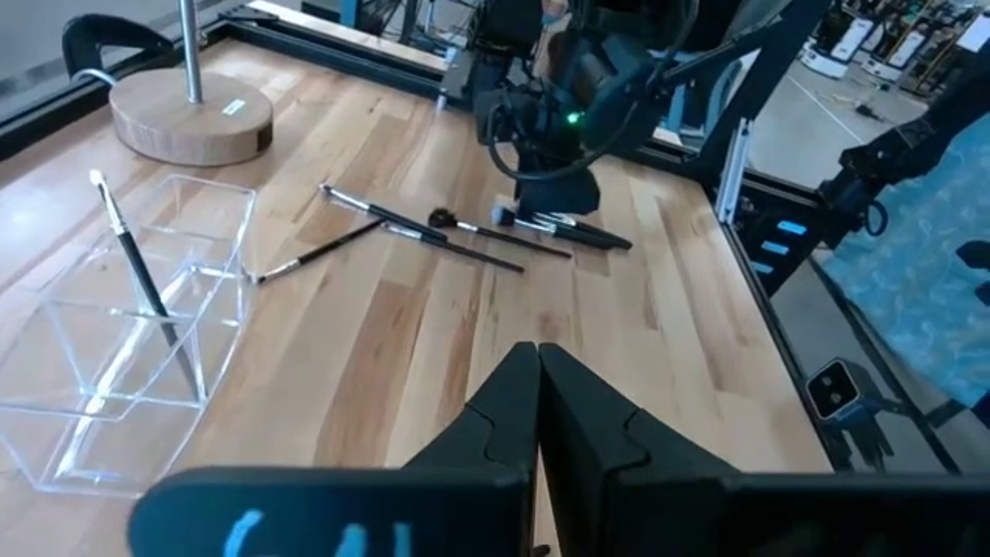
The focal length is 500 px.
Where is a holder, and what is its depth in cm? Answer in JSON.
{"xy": [101, 403], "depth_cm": 29.6}
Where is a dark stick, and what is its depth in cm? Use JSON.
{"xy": [283, 269], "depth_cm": 41.2}
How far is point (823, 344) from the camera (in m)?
2.084
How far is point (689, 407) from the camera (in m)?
0.427
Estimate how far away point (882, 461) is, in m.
0.412
